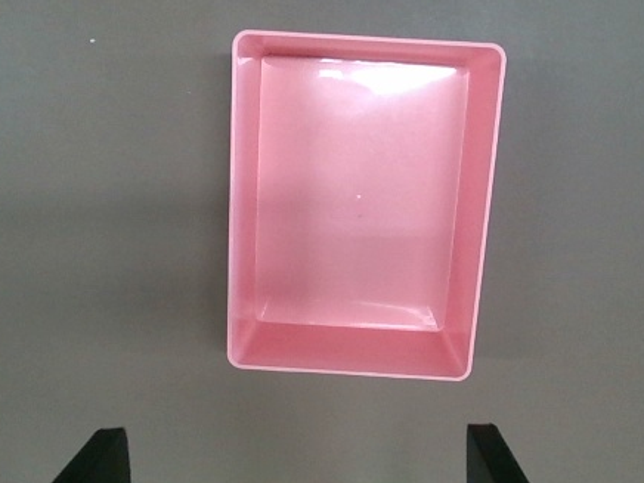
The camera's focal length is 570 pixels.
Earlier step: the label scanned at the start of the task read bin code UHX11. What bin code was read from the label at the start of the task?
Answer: The bin code read from the label was UHX11.
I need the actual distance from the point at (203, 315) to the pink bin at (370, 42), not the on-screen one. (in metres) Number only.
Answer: 0.36
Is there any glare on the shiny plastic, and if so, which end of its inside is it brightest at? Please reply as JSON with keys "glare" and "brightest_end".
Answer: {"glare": true, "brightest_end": "top"}
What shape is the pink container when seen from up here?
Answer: It is a rectangle with rounded corners.
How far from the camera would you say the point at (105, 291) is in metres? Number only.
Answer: 0.66
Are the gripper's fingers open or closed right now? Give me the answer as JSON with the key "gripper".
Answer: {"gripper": "open"}
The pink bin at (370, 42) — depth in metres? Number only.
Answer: 0.51
